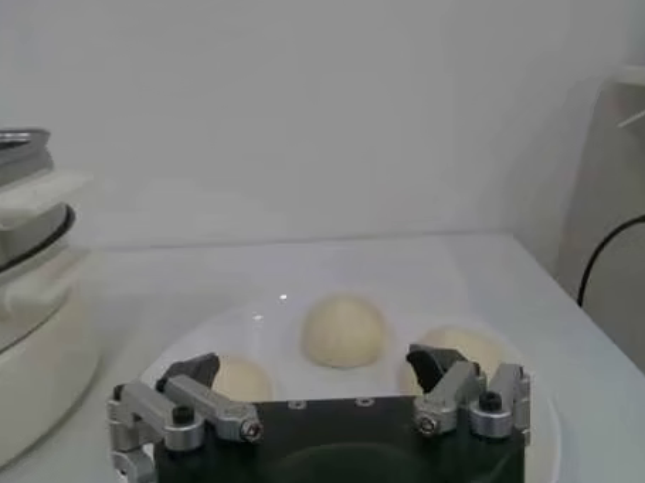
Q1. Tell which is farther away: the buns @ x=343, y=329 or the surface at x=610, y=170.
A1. surface at x=610, y=170

